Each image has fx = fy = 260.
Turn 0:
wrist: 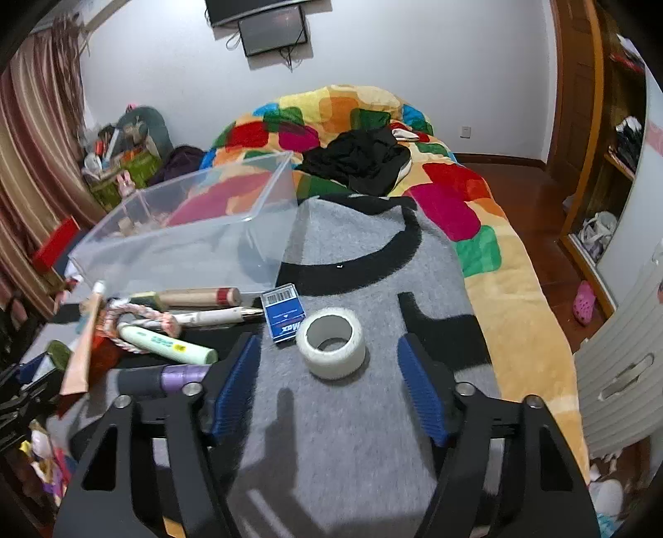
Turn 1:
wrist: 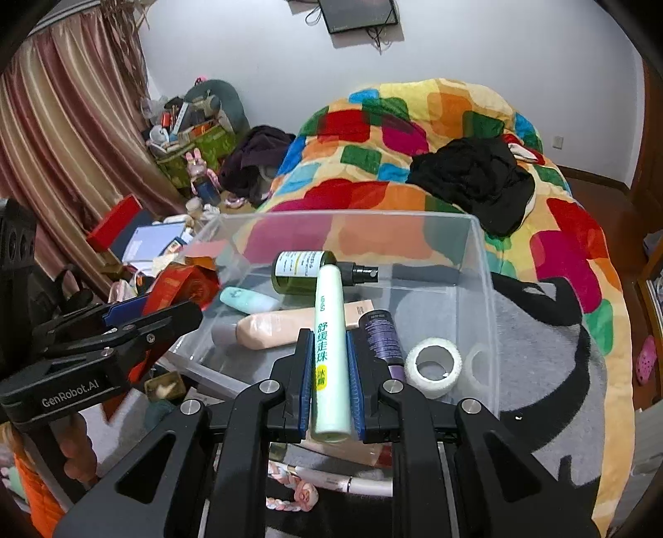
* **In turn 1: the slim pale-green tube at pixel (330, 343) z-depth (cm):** 10.8
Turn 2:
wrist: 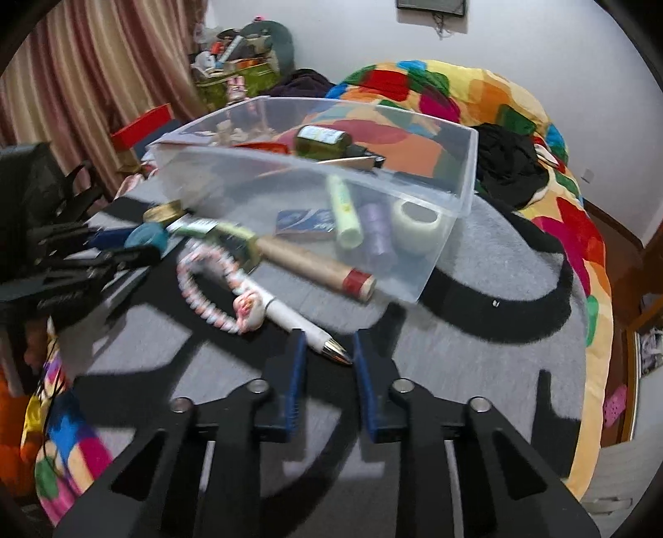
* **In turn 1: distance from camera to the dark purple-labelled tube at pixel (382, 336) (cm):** 17.0
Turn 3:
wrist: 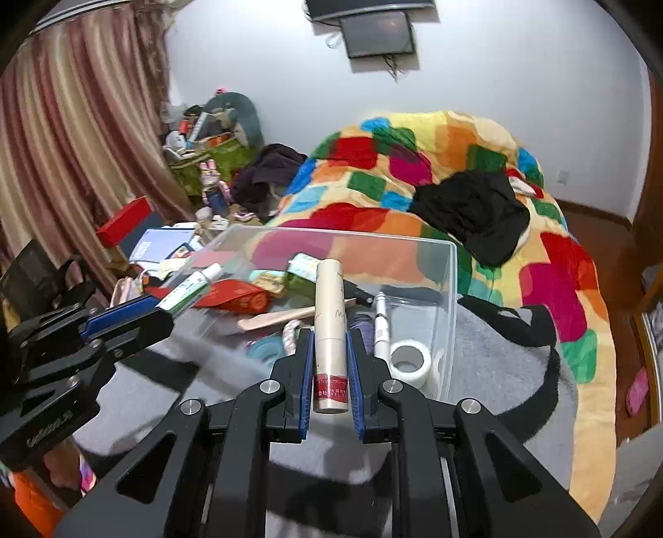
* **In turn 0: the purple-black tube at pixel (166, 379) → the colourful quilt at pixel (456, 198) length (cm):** 55.9
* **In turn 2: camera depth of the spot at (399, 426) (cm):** 6.3
